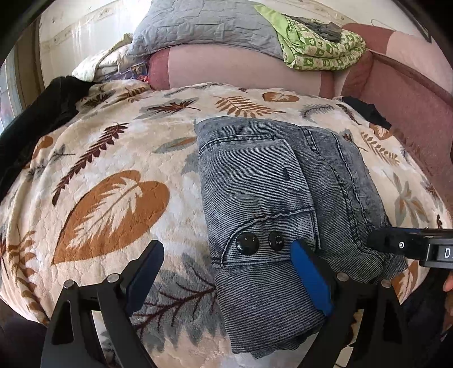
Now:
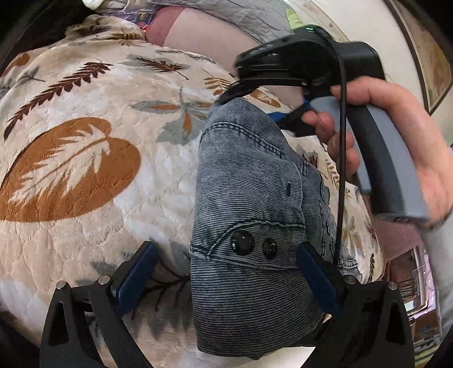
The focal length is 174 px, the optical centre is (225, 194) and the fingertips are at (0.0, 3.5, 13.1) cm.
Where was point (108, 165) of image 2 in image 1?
[142, 204]
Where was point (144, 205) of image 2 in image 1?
[176, 229]
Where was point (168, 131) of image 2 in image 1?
[190, 162]
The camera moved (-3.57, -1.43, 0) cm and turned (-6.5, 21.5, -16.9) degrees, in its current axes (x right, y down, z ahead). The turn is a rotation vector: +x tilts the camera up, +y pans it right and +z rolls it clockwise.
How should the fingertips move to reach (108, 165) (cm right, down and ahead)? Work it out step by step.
In image 1: (142, 204)
Lens distortion: too large to triangulate
Depth: about 11.6 cm
Right of the camera: about -9.4 cm
Down from the camera: about -2.4 cm
Offset = (right, down, depth) - fingertips = (-9.4, -2.4, 11.6) - (0.0, 3.5, 13.1) = (-9.4, -5.9, -1.5) cm
Between the fingers? no
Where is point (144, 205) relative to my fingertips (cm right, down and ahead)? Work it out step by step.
In image 1: (176, 229)
Lens distortion: small
With the camera's turn undone = (176, 229) rotated by (6.5, -21.5, 16.9) degrees = (88, 184)
Disparity in x = 88 - 144 = -56 px
Pixels from centre = 88 - 225 = -137 px
Depth = (focal length * move right - pixels from centre * move ahead) / disparity = (174 * (-3.57) - (-137) * 0) / (-56) = (-621.18 - 0) / (-56) = -621.18 / (-56) = 11.1 cm
Right of the camera: about -5.6 cm
Down from the camera: about 0.8 cm
Offset = (right, down, depth) - fingertips = (-5.6, 0.8, 11.1) - (0.0, 3.5, 13.1) = (-5.6, -2.7, -2.0) cm
Between the fingers? no
